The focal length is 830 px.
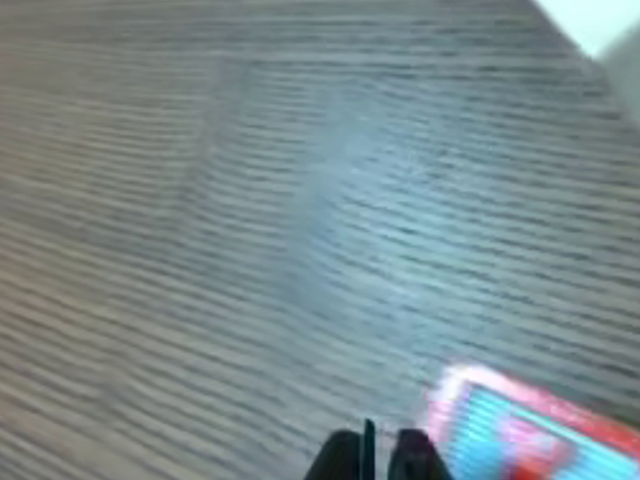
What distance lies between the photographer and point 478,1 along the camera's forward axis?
15.6 cm

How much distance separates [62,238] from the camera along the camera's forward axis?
20.6cm

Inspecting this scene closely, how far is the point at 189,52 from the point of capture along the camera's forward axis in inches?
7.86

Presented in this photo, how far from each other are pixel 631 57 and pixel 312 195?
0.242 ft

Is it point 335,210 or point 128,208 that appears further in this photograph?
point 128,208

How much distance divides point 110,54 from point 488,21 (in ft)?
0.356

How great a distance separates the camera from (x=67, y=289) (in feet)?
0.652

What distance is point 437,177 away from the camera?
0.150 metres

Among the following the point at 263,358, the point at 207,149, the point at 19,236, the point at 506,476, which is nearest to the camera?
the point at 506,476

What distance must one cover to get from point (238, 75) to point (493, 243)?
78mm

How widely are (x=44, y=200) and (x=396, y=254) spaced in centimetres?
10.6

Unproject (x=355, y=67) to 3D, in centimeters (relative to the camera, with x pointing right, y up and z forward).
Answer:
(0.8, 3.6, 16.8)

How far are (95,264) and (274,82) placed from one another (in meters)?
0.059

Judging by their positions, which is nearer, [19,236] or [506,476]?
[506,476]

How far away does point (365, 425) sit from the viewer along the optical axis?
5.66 inches

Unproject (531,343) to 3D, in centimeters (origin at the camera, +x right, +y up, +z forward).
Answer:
(3.4, -1.6, 13.1)

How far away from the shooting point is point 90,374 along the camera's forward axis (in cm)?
18.6

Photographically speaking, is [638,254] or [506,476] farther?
[638,254]

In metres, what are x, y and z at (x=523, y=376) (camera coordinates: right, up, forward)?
(0.032, -0.021, 0.130)

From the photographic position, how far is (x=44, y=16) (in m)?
0.243

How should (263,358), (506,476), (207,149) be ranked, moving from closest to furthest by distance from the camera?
(506,476)
(263,358)
(207,149)

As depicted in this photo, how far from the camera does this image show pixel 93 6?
9.04 inches

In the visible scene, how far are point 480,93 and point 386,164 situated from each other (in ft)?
0.073
